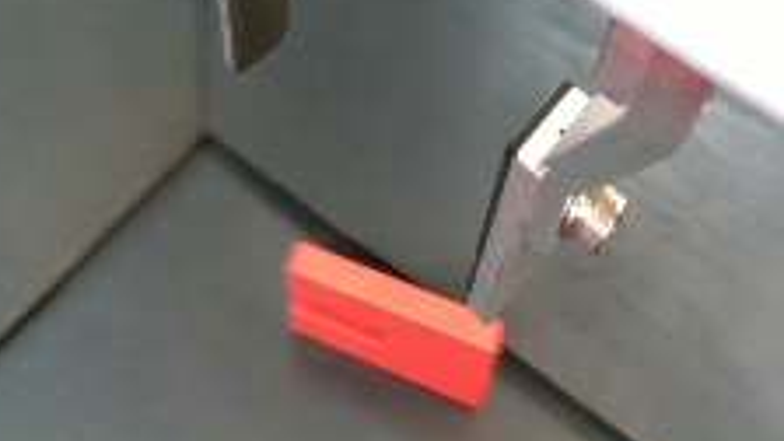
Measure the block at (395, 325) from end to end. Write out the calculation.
Physical span ≈ 10.0 cm
Edges: (290, 280), (496, 368)
Apparent span = √((496 − 290)² + (368 − 280)²) = 224 px
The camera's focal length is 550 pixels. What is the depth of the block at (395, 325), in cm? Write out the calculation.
Distance = focal length × physical span / apparent span = 550 × 10.0 / 224 = 24.6 cm
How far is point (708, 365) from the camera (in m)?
0.240
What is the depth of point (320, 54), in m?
0.322
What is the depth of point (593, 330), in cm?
25.9
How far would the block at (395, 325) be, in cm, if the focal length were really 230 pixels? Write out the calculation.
Distance = focal length × physical span / apparent span = 230 × 10.0 / 224 = 10.3 cm
